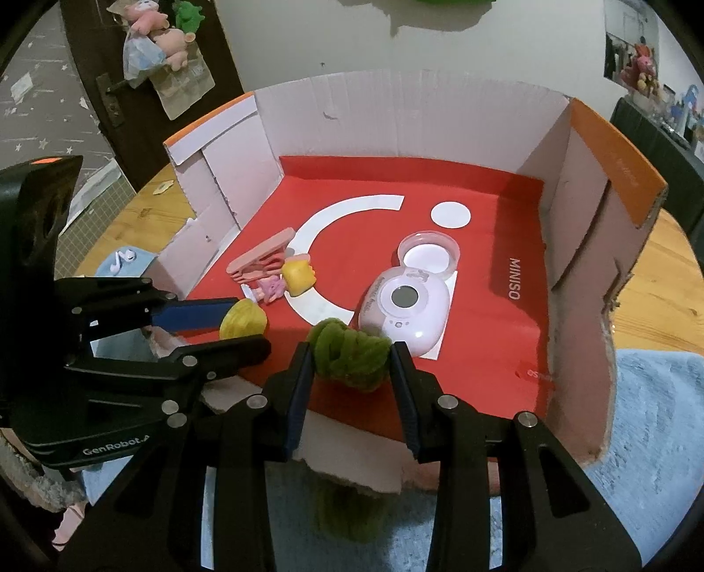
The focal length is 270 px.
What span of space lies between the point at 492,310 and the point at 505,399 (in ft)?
0.18

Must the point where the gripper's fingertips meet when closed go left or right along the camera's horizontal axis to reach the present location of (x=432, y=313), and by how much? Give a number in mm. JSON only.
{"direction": "right", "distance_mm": 40}

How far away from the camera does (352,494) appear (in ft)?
0.29

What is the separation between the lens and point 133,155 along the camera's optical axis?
2.492 feet

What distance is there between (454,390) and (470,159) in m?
0.17

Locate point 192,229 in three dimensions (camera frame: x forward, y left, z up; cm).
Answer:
(19.5, 13.0, 4.2)

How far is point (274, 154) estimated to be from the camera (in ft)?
0.85

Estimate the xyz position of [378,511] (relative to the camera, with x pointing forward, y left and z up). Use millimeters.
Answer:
(83, -12, -97)

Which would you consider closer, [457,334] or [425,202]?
[457,334]

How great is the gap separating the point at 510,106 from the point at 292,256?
0.20 m

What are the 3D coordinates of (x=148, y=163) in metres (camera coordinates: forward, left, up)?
(0.847, 0.859, 0.500)

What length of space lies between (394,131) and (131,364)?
238 mm

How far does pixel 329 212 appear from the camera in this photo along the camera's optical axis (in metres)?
0.23

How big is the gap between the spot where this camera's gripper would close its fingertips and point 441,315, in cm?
4.9

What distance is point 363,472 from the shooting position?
72 mm

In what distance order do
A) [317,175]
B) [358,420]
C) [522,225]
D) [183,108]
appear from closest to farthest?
1. [358,420]
2. [522,225]
3. [317,175]
4. [183,108]

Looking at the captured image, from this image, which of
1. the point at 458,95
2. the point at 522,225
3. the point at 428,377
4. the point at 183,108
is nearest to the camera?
the point at 428,377

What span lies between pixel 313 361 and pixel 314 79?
8.65 inches

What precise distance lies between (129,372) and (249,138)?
22.7cm

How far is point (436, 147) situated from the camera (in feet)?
0.65

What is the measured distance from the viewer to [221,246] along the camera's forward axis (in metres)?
0.23

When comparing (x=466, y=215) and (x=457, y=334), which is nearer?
(x=457, y=334)

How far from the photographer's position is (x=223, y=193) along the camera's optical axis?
21.4cm

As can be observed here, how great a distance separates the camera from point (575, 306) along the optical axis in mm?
114

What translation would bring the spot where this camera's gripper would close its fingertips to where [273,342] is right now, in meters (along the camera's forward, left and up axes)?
(0.030, 0.048, -0.001)

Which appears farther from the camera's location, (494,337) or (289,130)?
(289,130)

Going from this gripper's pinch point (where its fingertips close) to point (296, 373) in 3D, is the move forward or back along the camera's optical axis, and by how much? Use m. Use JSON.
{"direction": "back", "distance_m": 0.035}
